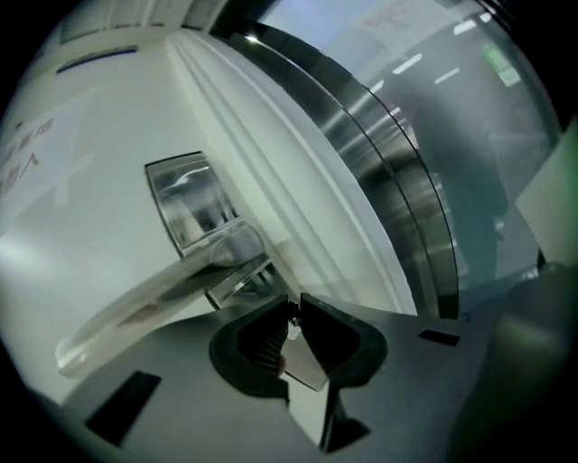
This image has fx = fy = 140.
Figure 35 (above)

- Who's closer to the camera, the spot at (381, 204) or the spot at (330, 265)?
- The spot at (330, 265).
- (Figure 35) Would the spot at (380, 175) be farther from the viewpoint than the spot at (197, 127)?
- Yes.
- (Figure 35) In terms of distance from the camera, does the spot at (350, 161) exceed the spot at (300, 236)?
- Yes.
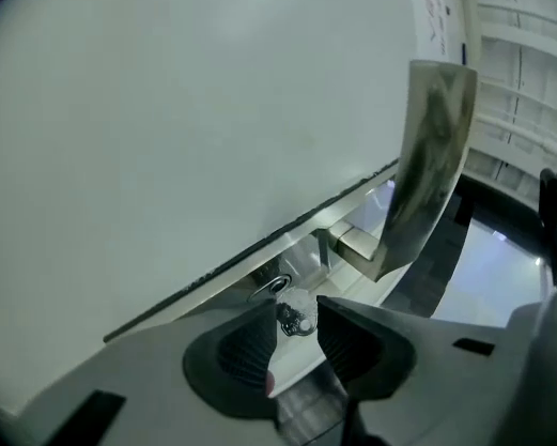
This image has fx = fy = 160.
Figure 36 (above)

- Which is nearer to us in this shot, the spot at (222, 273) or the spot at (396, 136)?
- The spot at (222, 273).
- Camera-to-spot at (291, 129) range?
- 8.2cm.
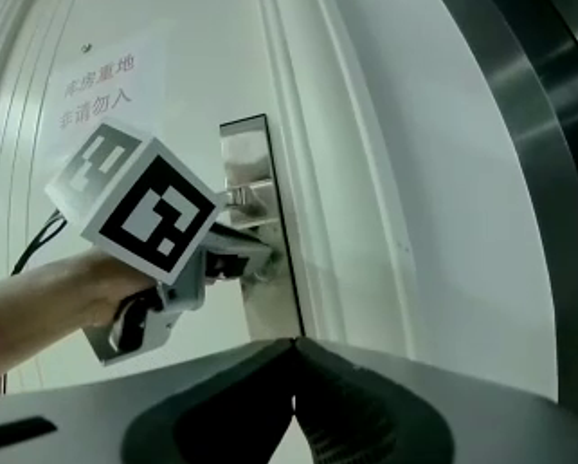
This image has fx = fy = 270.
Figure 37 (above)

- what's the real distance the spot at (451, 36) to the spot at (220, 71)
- 36.3cm.
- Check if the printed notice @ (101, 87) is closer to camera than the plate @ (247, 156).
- No.
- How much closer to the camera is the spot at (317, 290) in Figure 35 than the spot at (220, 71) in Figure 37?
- 24.0cm.
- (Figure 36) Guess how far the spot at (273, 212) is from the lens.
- 9.9cm.
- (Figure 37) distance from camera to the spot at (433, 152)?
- 30.0cm.
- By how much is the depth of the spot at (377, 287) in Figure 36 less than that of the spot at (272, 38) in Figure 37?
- 16.3cm.
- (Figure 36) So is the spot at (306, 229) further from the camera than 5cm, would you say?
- Yes.
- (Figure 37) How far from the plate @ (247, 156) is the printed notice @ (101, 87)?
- 36.2cm.
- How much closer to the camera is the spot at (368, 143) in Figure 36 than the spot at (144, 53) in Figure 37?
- 30.3cm.
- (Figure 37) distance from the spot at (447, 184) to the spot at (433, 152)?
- 4.4cm.
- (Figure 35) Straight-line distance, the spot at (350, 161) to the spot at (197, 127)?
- 34.2cm.
